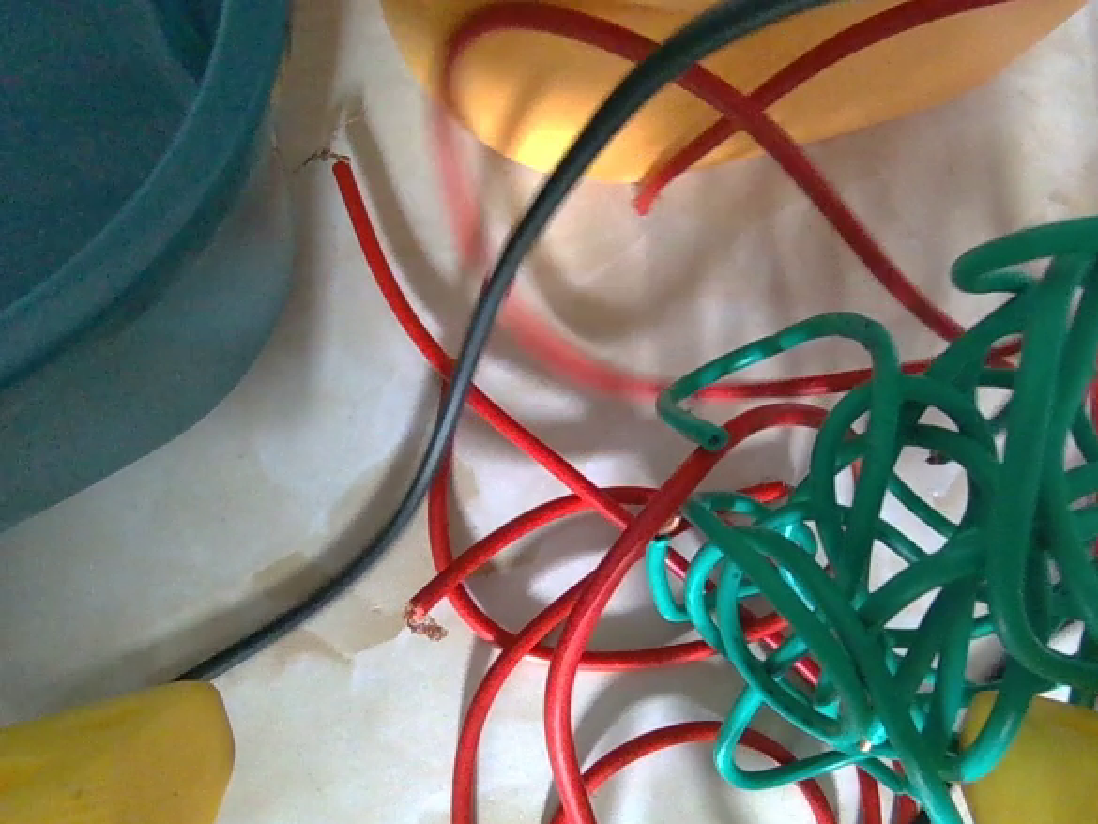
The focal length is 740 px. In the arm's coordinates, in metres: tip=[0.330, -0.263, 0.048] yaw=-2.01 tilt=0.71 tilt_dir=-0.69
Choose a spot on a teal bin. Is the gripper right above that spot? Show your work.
Teal bin: at (147, 244)
Where the gripper would land: (568, 711)
Gap right in the image ~ -0.048 m
Gap up in the image ~ 0.043 m
Image right, in the arm's axes = (cos(yaw), sin(yaw)) = (cos(-2.01), sin(-2.01)) = (-0.425, -0.905)
Image up, in the arm's axes = (-sin(yaw), cos(yaw)) = (0.905, -0.425)
Move = gap right * image right + gap up * image up = -0.048 * (-0.425, -0.905) + 0.043 * (0.905, -0.425) = (0.059, 0.025) m
Target = tip + move = (0.330, -0.263) + (0.059, 0.025) = (0.389, -0.238) m
Length of the move = sqrt(0.059**2 + 0.025**2) = 0.064 m
Lined up (within 0.02 m)? 0.064 >= 0.02, so no
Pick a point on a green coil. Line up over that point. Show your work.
Green coil: at (1016, 573)
Where the gripper would land: (568, 711)
Gap right in the image ~ 0.031 m
Gap up in the image ~ 0.017 m
Image right, in the arm's axes = (cos(yaw), sin(yaw)) = (cos(-2.01), sin(-2.01)) = (-0.425, -0.905)
Image up, in the arm's axes = (-sin(yaw), cos(yaw)) = (0.905, -0.425)
Move = gap right * image right + gap up * image up = 0.031 * (-0.425, -0.905) + 0.017 * (0.905, -0.425) = (0.002, -0.035) m
Target = tip + move = (0.330, -0.263) + (0.002, -0.035) = (0.332, -0.298) m
Length of the move = sqrt(0.002**2 + (-0.035)**2) = 0.035 m
Lined up before the move (within 0.02 m)? 0.035 >= 0.02, so no
